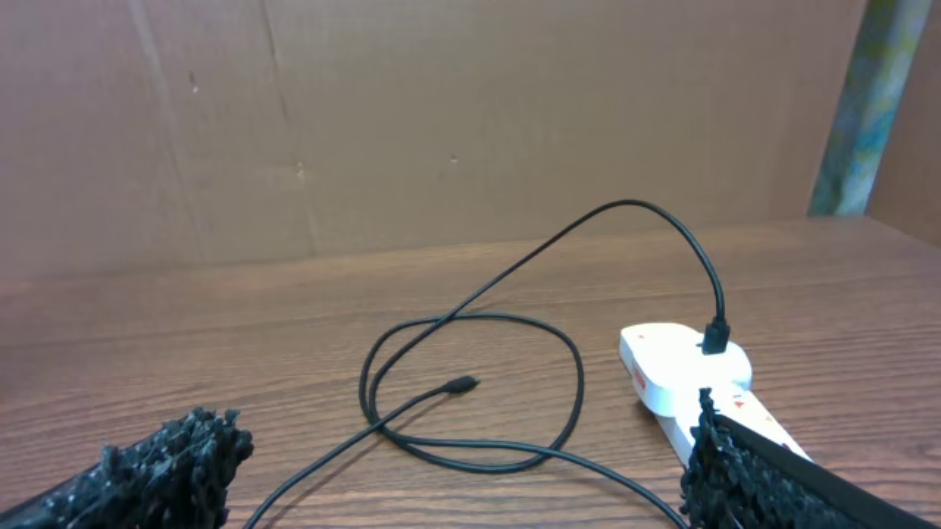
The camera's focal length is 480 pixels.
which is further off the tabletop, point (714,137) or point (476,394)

Point (714,137)

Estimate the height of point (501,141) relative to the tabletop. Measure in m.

Roughly 0.130 m

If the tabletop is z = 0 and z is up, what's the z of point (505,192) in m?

Roughly 0.065 m

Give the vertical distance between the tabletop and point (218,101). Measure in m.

Roughly 0.204 m

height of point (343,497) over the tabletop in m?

Roughly 0.000 m

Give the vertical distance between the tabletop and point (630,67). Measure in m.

Roughly 0.204 m

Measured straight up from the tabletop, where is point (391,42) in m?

Roughly 0.251 m

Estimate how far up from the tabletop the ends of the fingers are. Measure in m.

Roughly 0.182 m

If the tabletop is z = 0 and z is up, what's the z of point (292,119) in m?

Roughly 0.176 m

